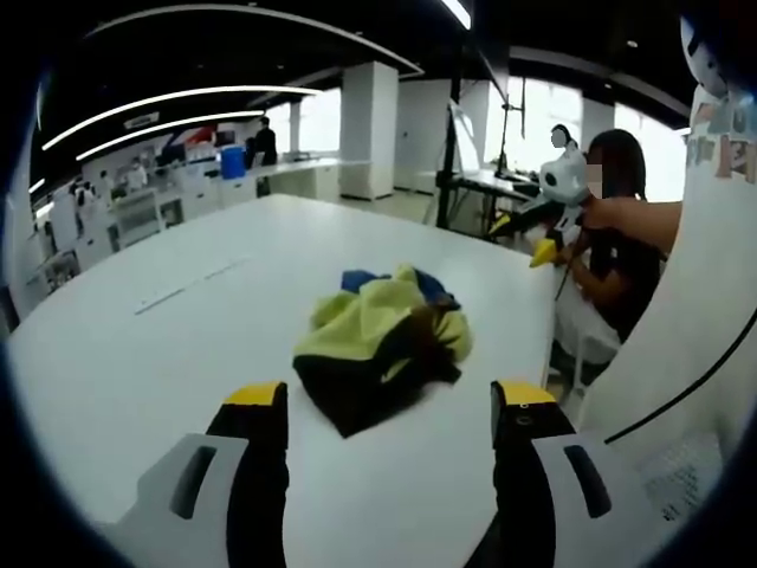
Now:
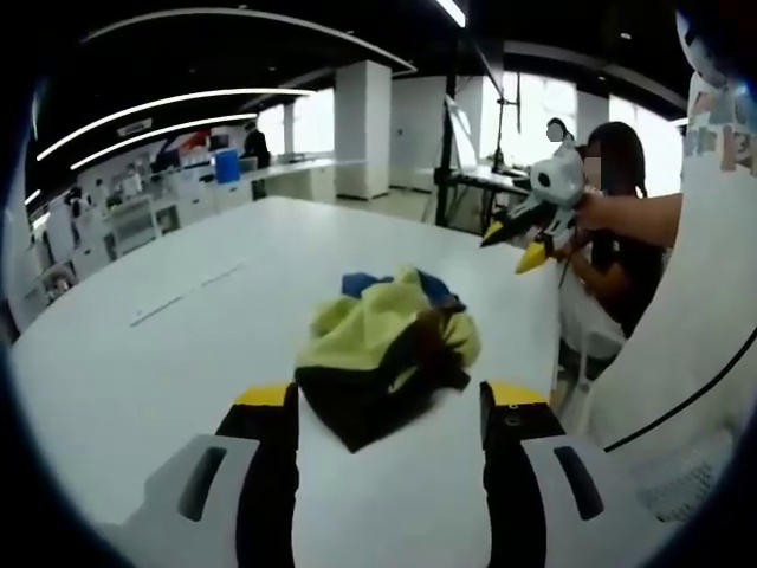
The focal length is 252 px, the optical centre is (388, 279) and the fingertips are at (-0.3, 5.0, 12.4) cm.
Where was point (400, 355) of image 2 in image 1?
[393, 347]
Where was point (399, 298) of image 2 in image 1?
[395, 294]
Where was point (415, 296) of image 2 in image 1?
[411, 293]
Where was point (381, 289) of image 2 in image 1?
[379, 285]
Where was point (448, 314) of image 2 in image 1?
[442, 311]
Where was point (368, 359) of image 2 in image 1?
[364, 350]
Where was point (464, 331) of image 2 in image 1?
[457, 329]
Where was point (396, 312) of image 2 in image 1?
[392, 307]
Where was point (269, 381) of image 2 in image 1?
[261, 378]
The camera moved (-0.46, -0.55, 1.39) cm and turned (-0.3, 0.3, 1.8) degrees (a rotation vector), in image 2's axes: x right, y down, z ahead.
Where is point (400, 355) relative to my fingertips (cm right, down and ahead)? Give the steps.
Match in image 1: (393, 347)
Lens distortion: small
With the camera's turn undone = (393, 347) rotated by (0.3, -0.3, -1.8) degrees = (394, 345)
Disparity in y = 345 - 355 = -10 px
Pixels from centre = 345 - 279 = 66 px
Depth = (focal length * move down - pixels from centre * move ahead) / disparity = (252 * (-0.55) - 66 * 1.39) / (-10) = (-138.6 - 91.74) / (-10) = -230.34 / (-10) = 23.0 cm
Right of the camera: about 1.1 cm
Down from the camera: about 7.2 cm
From the fingertips = (right, down, depth) - fingertips = (1.1, 7.2, 23.0) - (-0.3, 5.0, 12.4) = (1.4, 2.2, 10.6) cm
Is that point where the fingertips would close? no
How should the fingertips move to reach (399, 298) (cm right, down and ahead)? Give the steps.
Match in image 1: (395, 294)
Lens distortion: small
With the camera's turn undone = (395, 294) rotated by (0.3, -0.3, -1.8) degrees = (394, 292)
Disparity in y = 292 - 298 = -6 px, too small to triangulate
Estimated depth: about 27.9 cm
Right of the camera = (x - centre x) * depth / focal length = (399 - 388) * 27.9 / 252 = 1.2 cm
Down from the camera = (y - centre y) * depth / focal length = (298 - 279) * 27.9 / 252 = 2.1 cm
From the fingertips = (right, down, depth) - fingertips = (1.2, 2.1, 27.9) - (-0.3, 5.0, 12.4) = (1.5, -2.9, 15.5) cm
Is that point where the fingertips would close? no
